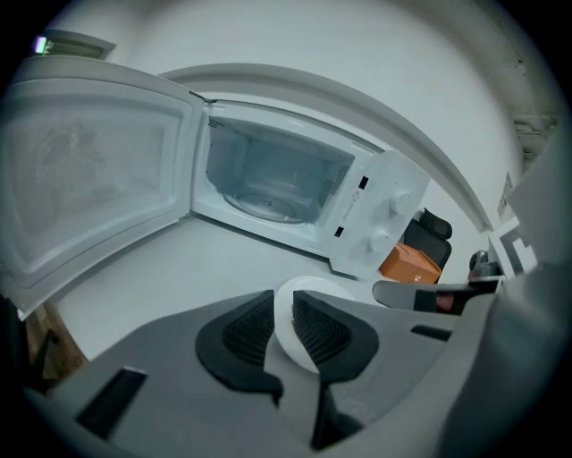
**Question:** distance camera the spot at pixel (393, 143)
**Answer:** 68.2 centimeters

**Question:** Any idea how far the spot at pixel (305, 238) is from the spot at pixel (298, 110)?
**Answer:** 23.2 centimeters

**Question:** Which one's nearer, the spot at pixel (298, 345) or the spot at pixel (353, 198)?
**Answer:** The spot at pixel (298, 345)

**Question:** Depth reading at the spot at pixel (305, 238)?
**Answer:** 27.3 centimeters

